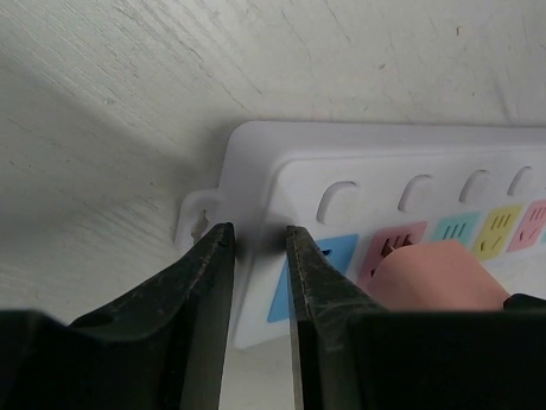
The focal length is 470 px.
distance camera the point at (431, 172) roughly 17.9 centimetres
How much distance separates the camera from the point at (35, 5)? roughly 10.5 centimetres
Range to the point at (392, 152)? roughly 16.2 centimetres
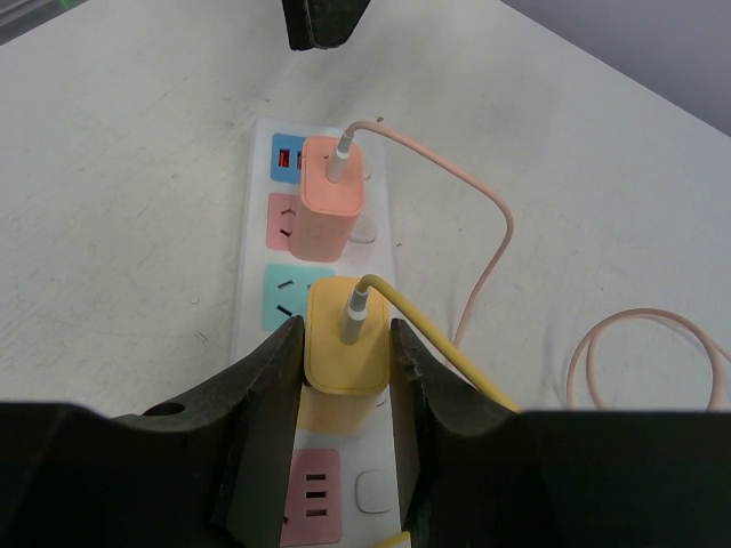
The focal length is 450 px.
distance camera the point at (527, 291) roughly 28.8 centimetres
How much distance separates the camera from the point at (268, 243)? roughly 21.8 centimetres
Range to the point at (618, 177)? roughly 37.3 centimetres
